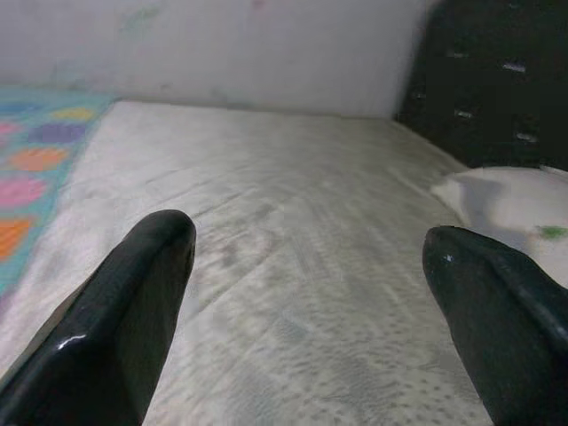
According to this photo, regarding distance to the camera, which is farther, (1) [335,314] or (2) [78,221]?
(2) [78,221]

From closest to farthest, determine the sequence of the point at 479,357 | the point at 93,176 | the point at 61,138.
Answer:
the point at 479,357, the point at 93,176, the point at 61,138

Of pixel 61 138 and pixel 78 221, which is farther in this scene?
pixel 61 138

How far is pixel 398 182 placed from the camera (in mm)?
1059

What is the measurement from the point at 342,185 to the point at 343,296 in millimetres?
434

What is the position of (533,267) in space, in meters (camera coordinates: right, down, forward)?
(0.048, 0.010, 0.071)

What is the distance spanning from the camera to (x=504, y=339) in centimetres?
6.8

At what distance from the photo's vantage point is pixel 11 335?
0.45m

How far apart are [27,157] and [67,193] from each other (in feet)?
0.67

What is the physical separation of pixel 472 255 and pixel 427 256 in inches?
0.82

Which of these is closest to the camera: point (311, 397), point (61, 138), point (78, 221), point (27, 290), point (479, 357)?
point (479, 357)

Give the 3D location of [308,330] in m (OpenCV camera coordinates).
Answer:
(0.030, 0.170, 0.526)

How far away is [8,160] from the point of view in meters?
0.82

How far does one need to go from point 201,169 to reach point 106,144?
0.28 metres

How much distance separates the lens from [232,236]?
0.70 meters

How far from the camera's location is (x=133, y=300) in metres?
0.07

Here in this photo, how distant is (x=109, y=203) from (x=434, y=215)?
75.7 centimetres

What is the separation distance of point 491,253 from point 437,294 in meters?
0.02

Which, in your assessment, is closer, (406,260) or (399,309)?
(399,309)

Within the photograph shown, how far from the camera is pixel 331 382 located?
18.12 inches

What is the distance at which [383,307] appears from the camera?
0.59 meters

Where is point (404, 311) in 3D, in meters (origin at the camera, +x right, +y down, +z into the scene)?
(0.190, 0.159, 0.592)

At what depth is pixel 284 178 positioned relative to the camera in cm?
95.0
